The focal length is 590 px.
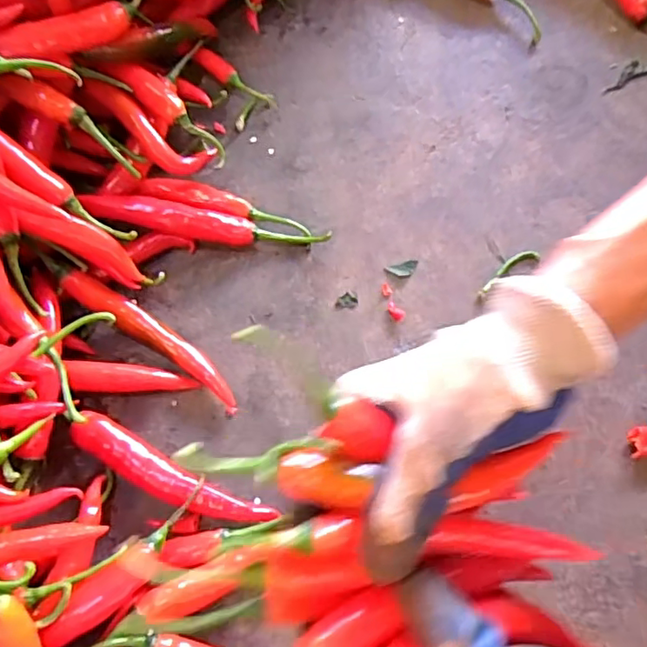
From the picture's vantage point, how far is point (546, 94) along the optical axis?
1.446ft

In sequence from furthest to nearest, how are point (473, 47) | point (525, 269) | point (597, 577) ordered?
point (473, 47)
point (525, 269)
point (597, 577)

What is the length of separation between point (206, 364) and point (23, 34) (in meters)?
0.215

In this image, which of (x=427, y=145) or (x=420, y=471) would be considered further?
(x=427, y=145)

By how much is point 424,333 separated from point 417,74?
20.5 centimetres

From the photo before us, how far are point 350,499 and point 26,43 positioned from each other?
1.002 ft

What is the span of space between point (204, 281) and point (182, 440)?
0.350 feet

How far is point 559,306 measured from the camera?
0.746ft

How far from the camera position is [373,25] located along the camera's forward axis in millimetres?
461

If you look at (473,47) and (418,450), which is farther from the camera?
(473,47)

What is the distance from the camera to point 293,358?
0.386 m

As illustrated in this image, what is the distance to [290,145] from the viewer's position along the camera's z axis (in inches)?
16.91

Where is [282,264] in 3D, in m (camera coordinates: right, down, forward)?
(-0.028, -0.040, 0.401)

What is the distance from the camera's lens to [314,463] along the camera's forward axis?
9.58 inches

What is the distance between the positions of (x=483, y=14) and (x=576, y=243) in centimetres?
30.2

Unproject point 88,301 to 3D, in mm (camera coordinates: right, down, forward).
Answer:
(-147, -14, 368)

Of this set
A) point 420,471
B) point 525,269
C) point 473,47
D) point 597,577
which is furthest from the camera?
point 473,47

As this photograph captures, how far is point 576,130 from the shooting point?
0.432 m

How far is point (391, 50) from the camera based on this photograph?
1.494 ft

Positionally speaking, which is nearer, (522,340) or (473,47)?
(522,340)

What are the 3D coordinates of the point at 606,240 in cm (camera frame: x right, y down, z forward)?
(11.6, -3.4, 24.0)

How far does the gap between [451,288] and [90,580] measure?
277mm

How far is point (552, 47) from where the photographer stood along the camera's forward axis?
455 mm
